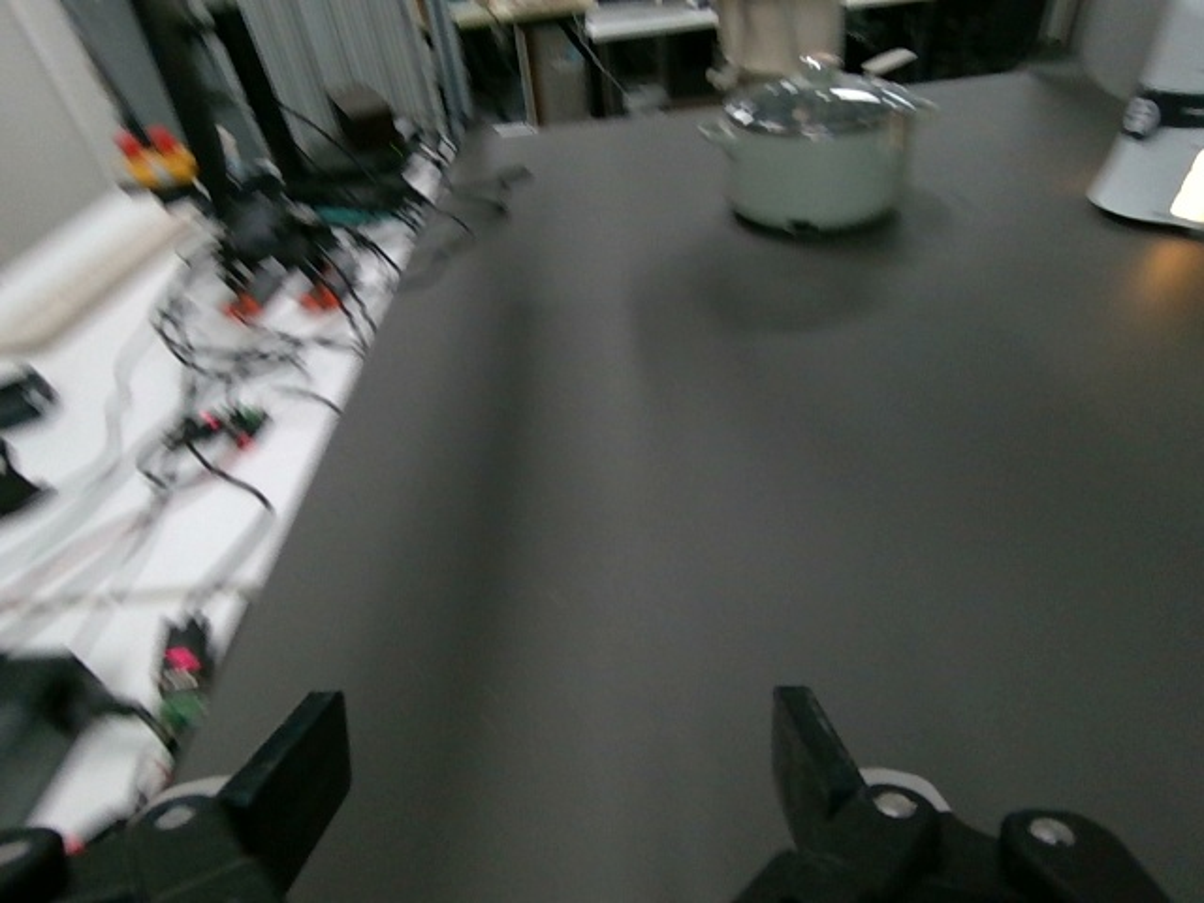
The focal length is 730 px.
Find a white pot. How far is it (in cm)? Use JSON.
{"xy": [817, 142], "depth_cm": 88.0}
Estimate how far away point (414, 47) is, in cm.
152.3
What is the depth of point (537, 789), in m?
0.443
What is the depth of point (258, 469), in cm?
72.7
